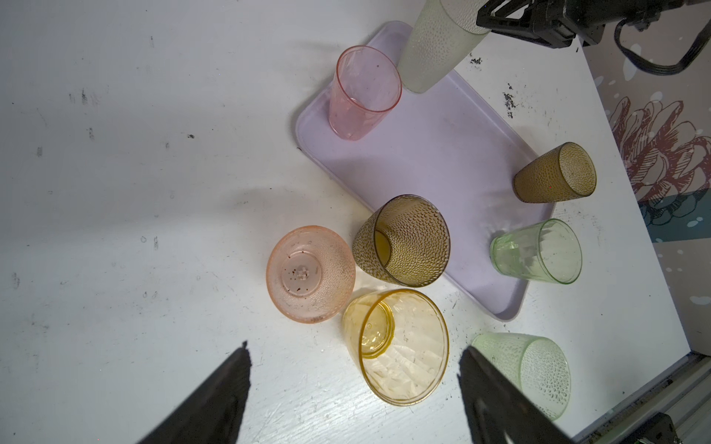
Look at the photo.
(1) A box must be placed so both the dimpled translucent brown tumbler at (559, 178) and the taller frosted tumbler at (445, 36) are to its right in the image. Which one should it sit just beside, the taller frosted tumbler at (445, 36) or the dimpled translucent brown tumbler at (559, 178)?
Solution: the taller frosted tumbler
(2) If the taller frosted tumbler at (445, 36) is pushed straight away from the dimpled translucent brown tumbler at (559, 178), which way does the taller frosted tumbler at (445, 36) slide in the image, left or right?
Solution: left
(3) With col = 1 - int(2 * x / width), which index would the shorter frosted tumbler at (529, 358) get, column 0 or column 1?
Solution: column 0
